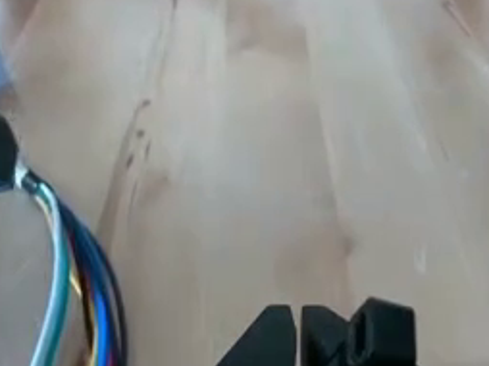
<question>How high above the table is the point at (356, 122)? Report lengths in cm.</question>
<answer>Its height is 0.0 cm.</answer>
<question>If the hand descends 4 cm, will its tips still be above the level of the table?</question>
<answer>Yes.</answer>
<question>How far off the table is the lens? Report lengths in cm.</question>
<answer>It's 16.9 cm up.</answer>
